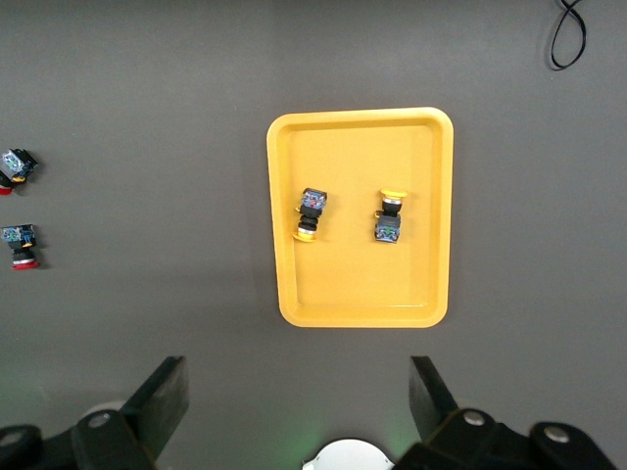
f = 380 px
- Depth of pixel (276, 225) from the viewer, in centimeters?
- 57.8 centimeters
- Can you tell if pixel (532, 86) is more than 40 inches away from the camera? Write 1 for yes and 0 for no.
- 0
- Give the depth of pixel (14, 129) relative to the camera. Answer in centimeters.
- 62.3 centimeters
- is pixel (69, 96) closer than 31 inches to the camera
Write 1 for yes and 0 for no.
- 1
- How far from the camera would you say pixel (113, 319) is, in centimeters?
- 68.8 centimeters
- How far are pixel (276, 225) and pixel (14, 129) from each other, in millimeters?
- 472 millimeters
